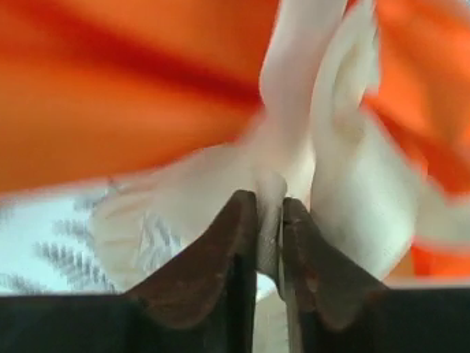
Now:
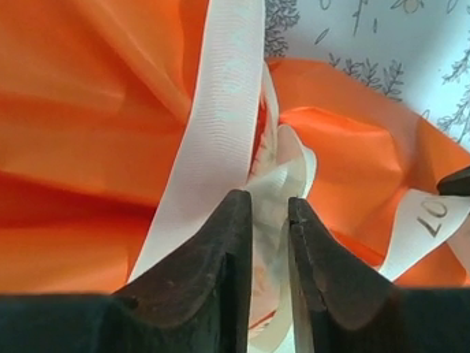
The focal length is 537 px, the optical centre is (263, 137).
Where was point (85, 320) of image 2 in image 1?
on the gripper
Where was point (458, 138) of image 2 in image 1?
out of view
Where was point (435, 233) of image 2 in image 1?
moved
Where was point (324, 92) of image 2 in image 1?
out of view
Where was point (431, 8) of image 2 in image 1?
out of view
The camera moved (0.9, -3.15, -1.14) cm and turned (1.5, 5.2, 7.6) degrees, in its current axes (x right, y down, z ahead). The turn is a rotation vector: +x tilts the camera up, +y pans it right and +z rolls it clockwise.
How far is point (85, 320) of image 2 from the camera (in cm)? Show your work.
Same point in image 1: it moves with the camera, so can't triangulate
Depth ~ 3.3 cm
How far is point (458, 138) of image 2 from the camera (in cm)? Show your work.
Same point in image 1: out of view, so can't triangulate
Depth ~ 27.4 cm
